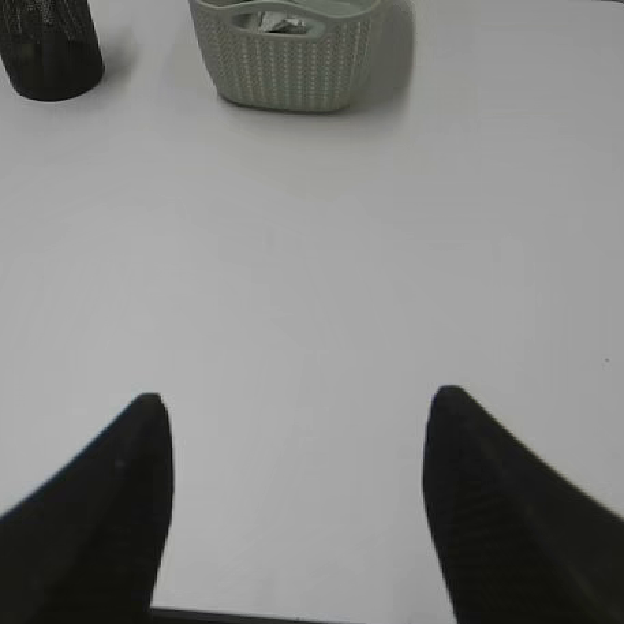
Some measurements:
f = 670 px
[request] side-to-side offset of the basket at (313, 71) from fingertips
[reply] 0.6in right
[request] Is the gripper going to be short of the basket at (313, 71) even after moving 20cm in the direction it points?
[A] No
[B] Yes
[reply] [B]
